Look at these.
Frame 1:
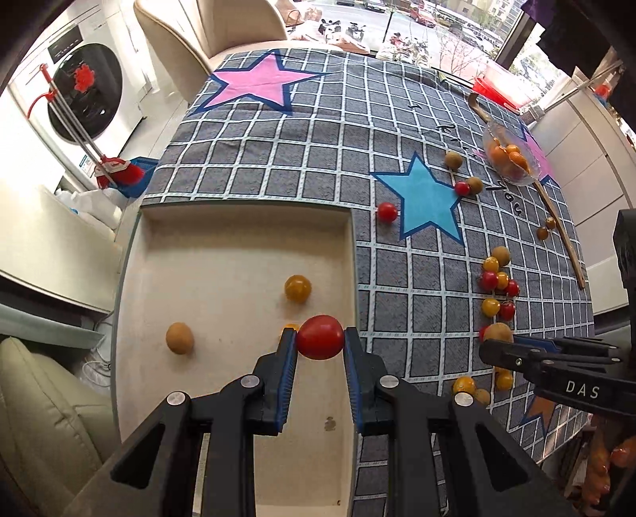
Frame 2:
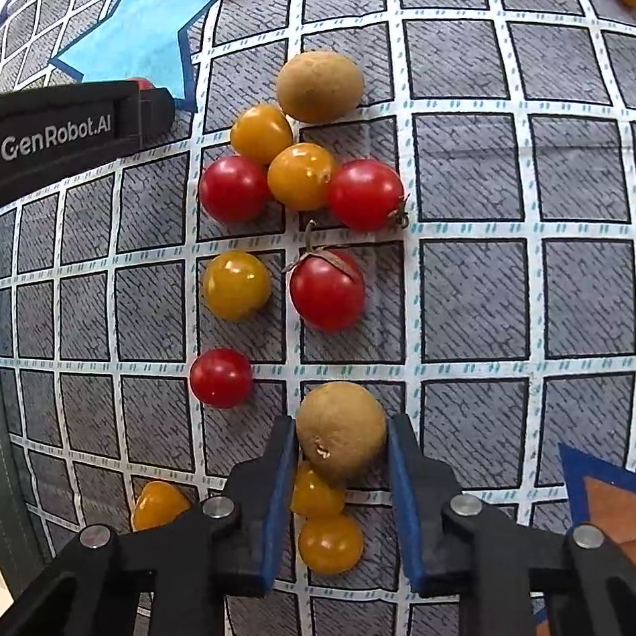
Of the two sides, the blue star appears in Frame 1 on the right.
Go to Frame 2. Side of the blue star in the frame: left.
